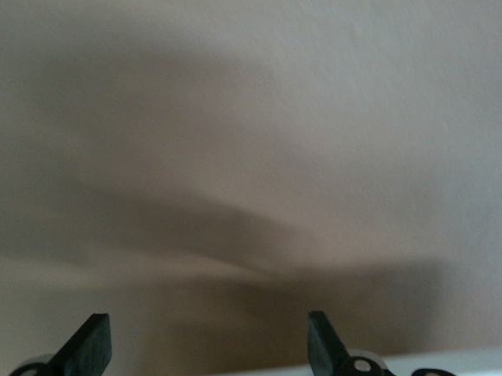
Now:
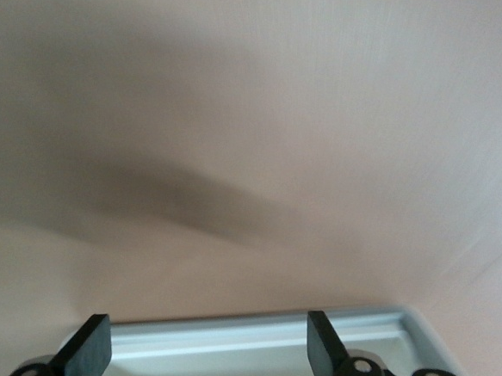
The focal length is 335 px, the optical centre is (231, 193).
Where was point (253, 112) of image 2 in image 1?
[304, 251]
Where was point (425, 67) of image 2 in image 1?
[471, 209]
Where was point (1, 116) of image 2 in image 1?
[68, 261]
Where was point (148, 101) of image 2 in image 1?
[205, 245]
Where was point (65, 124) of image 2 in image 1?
[127, 266]
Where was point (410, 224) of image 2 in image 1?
[459, 340]
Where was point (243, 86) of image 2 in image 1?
[295, 231]
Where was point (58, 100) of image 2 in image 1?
[122, 247]
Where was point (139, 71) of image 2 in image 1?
[197, 222]
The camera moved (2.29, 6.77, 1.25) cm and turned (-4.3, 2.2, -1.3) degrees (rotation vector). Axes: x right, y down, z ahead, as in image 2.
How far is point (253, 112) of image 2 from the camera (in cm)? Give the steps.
Same point in image 1: (304, 251)
Lens distortion: small
With the camera's turn undone = (304, 251) rotated by (4.3, -2.2, 1.3) degrees = (289, 227)
Parallax in y = 227 - 112 = 115 px
Pixels from centre = 227 - 193 = 34 px
Depth = (focal length * move down - pixels from centre * move ahead) / parallax = (335 * 6.77 - 34 * 1.25) / 115 = (2267.95 - 42.5) / 115 = 2225.45 / 115 = 19.4 cm
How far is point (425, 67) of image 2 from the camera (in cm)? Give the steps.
Same point in image 1: (471, 209)
Lens distortion: small
With the camera's turn undone = (471, 209) rotated by (4.3, -2.2, 1.3) degrees = (452, 189)
Parallax in y = 189 - 67 = 122 px
Pixels from centre = 189 - 193 = -4 px
Depth = (focal length * move down - pixels from centre * move ahead) / parallax = (335 * 6.77 - (-4) * 1.25) / 122 = (2267.95 - (-5)) / 122 = 2272.95 / 122 = 18.6 cm
